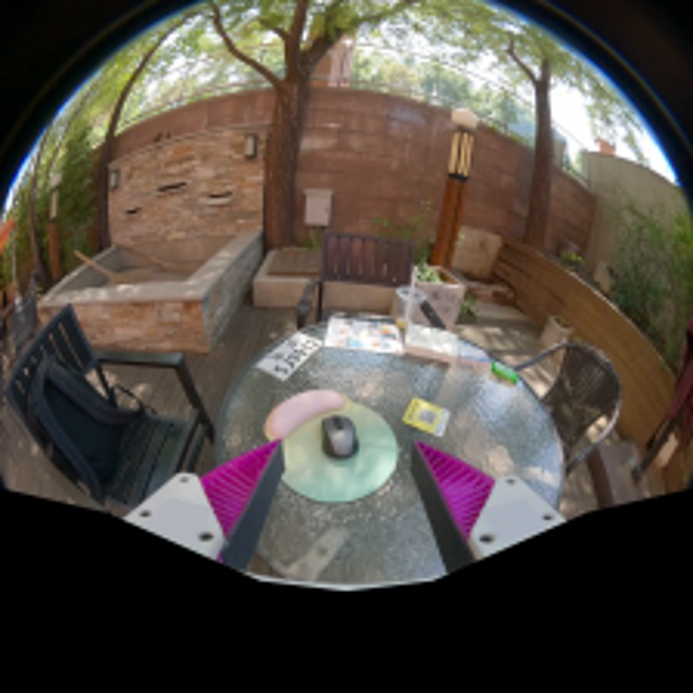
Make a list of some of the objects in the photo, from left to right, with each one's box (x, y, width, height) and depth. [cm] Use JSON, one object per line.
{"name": "white paper", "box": [257, 334, 65, 47], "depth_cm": 67.6}
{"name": "pink wrist rest", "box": [266, 390, 80, 49], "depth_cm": 49.4}
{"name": "green round mouse pad", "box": [282, 402, 117, 99], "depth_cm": 41.0}
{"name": "black chair", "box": [297, 232, 149, 96], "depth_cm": 137.9}
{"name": "black computer mouse", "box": [322, 415, 37, 43], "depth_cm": 43.7}
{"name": "white paper", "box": [325, 319, 77, 37], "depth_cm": 76.5}
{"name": "yellow card", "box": [402, 399, 47, 37], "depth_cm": 53.5}
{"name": "lamp post", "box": [430, 108, 50, 161], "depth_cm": 166.7}
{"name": "white paper", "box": [458, 340, 31, 22], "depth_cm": 72.8}
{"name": "green object", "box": [492, 362, 25, 22], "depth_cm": 66.4}

